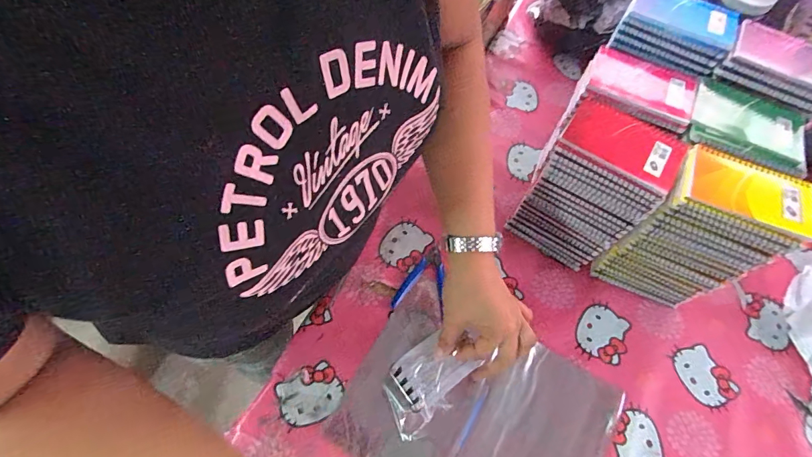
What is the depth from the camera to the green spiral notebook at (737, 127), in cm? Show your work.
Edge pixels: (693, 107), (804, 145)
True size across the line of sight ~ 14.7 cm
Size in the image = sqrt((804 - 693)**2 + (145 - 107)**2) = 117 px
Focal length ~ 410 px
Depth = focal length * true size / size in the image = 410 * 14.7 / 117 = 51.5 cm
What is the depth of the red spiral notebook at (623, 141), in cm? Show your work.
Edge pixels: (571, 118), (678, 173)
True size across the line of sight ~ 14.4 cm
Size in the image = sqrt((678 - 571)**2 + (173 - 118)**2) = 120 px
Depth = focal length * true size / size in the image = 410 * 14.4 / 120 = 49.2 cm
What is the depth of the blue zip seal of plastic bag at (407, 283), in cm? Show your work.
Edge pixels: (426, 259), (390, 305)
True size across the line of sight ~ 8.9 cm
Size in the image = sqrt((426 - 390)**2 + (305 - 259)**2) = 58 px
Depth = focal length * true size / size in the image = 410 * 8.9 / 58 = 62.9 cm
